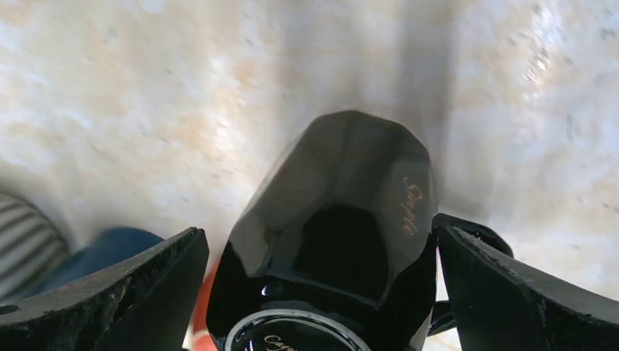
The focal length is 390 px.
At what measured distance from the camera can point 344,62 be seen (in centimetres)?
18.2

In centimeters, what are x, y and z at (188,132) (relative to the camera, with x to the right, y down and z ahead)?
(-6.6, -2.3, 22.0)

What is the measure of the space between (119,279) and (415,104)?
0.14 meters

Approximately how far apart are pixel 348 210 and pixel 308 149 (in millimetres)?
46

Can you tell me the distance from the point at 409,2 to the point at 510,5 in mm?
41

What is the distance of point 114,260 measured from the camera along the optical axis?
237 mm

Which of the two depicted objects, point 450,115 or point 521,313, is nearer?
point 521,313

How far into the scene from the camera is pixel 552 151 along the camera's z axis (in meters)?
0.18

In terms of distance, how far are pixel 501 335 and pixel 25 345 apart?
98 mm

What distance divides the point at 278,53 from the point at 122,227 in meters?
0.16

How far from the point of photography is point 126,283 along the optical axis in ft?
0.31

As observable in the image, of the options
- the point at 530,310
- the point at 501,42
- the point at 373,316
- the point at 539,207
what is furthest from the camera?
the point at 539,207

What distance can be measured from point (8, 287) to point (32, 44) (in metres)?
0.14

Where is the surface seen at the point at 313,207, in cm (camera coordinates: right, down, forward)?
(0.1, 1.0, 12.5)

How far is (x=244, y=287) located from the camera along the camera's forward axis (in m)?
0.11

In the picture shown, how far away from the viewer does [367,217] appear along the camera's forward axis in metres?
0.12

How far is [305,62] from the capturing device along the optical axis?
0.613 ft

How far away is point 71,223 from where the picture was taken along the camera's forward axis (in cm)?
27.5

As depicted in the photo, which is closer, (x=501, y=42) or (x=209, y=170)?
(x=501, y=42)

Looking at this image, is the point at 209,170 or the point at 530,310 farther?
the point at 209,170

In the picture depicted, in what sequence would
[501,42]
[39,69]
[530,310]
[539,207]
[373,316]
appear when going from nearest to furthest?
[530,310] < [373,316] < [501,42] < [539,207] < [39,69]

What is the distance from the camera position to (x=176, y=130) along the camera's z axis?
221 mm

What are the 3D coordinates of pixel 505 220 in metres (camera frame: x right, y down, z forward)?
(0.102, 0.024, 0.197)
